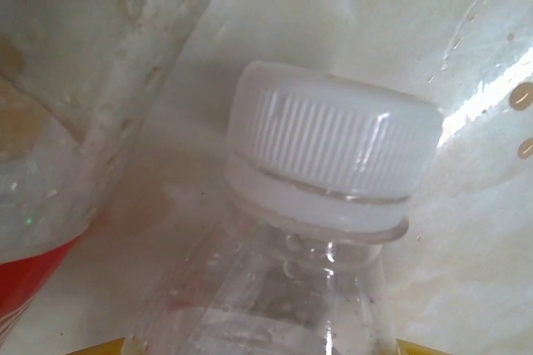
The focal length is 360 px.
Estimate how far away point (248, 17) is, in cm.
7.7
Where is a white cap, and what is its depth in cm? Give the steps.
Position in the image: (331, 152)
Edge pixels: (310, 225), (346, 80)
Size in the image = √((346 − 310)² + (225 − 80)²) = 149 px
Real size ≈ 2.7 cm
Distance from the camera = focal length × real size ÷ size in the image = 360 × 2.7 ÷ 149 = 6.5 cm
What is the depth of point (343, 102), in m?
0.062
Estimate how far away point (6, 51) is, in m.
0.080
